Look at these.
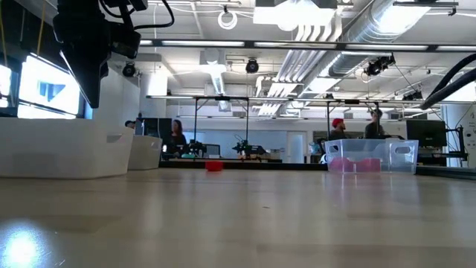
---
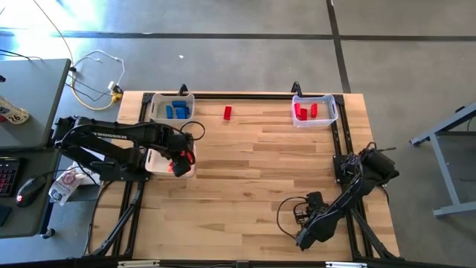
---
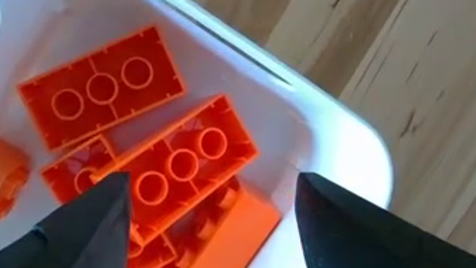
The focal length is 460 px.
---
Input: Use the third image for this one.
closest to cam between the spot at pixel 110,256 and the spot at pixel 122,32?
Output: the spot at pixel 110,256
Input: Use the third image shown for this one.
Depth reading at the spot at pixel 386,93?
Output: 23.4 centimeters
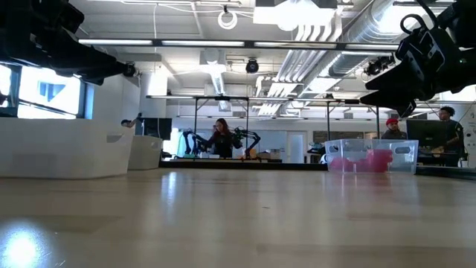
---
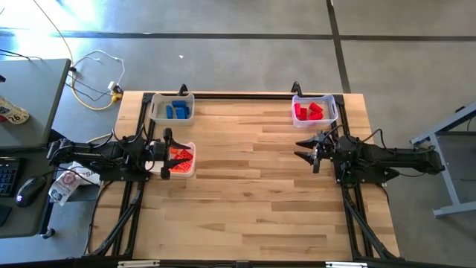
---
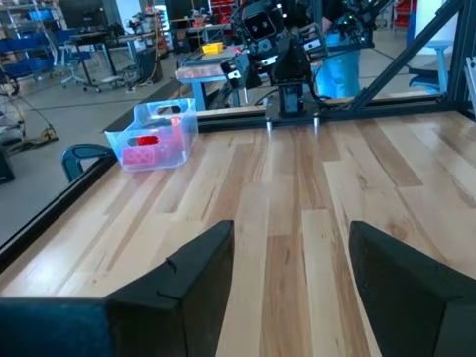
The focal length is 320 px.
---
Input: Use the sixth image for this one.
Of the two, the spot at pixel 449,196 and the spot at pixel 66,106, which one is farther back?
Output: the spot at pixel 66,106
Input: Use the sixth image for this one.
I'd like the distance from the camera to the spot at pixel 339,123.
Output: 69.1 centimeters
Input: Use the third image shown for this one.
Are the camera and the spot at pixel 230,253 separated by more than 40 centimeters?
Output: no
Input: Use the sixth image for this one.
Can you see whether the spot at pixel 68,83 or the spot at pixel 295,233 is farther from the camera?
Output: the spot at pixel 68,83
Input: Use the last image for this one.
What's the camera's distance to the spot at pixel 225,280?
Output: 8.9 centimeters
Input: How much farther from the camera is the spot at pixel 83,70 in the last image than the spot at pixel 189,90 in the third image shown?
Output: 493.2 centimeters
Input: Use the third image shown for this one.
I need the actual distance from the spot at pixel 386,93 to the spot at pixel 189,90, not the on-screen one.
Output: 9.7 centimeters
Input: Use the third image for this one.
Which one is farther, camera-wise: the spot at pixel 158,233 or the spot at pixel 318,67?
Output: the spot at pixel 318,67
